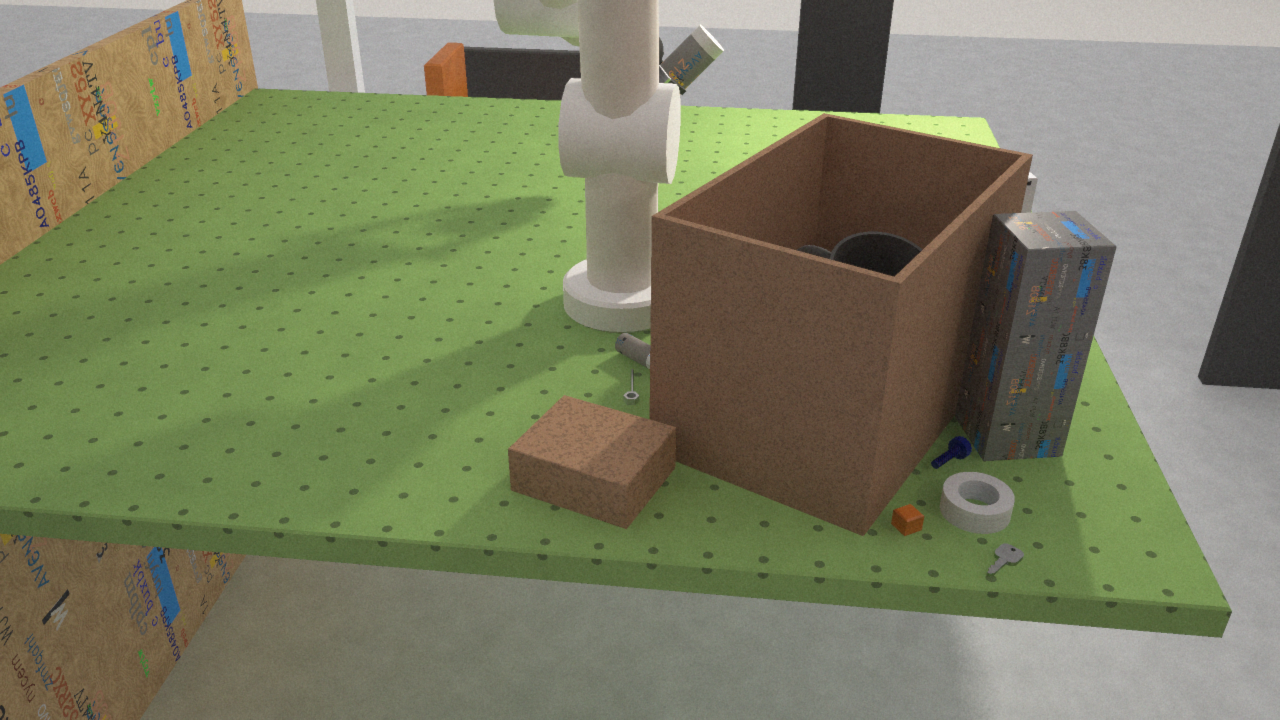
The distance between the lens and the key at (1005,558) is 80.0 cm.
Seen from the camera, the box at (1032,333) lies at a depth of 84.7 cm.
Pixel (962,398) appears at a camera distance of 94.8 cm.
Seen from the camera, pixel (578,246) lies at a depth of 127.9 cm.
The distance from the camera to pixel (1120,79) is 444.6 cm.
